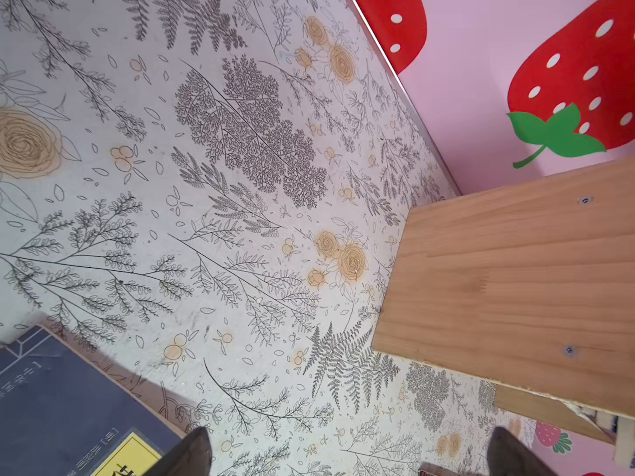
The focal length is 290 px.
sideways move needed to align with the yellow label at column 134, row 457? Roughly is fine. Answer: 15 cm left.
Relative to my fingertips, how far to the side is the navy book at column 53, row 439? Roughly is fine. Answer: 19 cm left.
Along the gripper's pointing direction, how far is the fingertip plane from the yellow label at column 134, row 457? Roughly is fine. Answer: About 7 cm.
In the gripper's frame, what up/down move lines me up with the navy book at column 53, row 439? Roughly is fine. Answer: 8 cm down.
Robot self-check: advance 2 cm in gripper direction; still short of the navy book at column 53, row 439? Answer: Yep.
